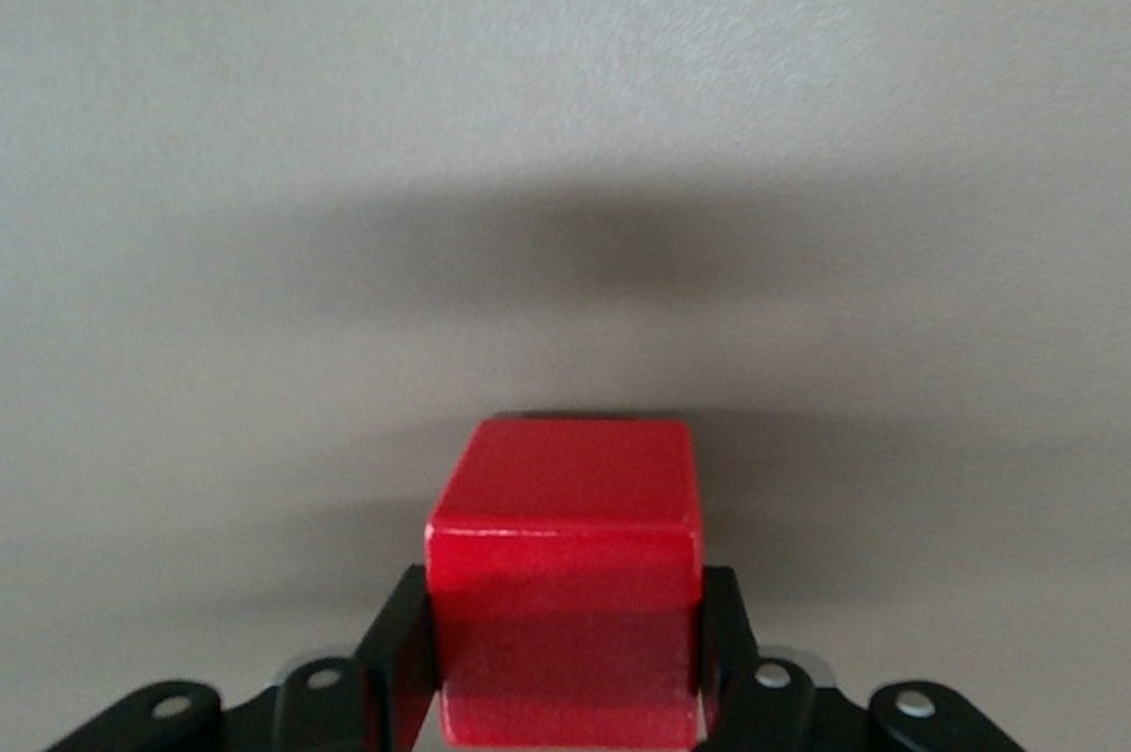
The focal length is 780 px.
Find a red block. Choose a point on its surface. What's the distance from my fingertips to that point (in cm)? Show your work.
Where the fingertips would meet: pixel (568, 607), depth ~ 16.4 cm
Red block: pixel (563, 527), depth ~ 13.8 cm
Forward = object depth - fingertip depth = 13.8 - 16.4 = -2.6 cm
Right of the fingertips ~ 0.1 cm
Down from the fingertips ~ -2.4 cm
Total distance = sqrt(forward**2 + right**2 + down**2) = sqrt((-2.6)**2 + 0.1**2 + (-2.4)**2) = 3.5 cm
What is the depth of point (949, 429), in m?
0.18
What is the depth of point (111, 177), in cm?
17.4
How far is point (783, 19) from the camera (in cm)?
16.3
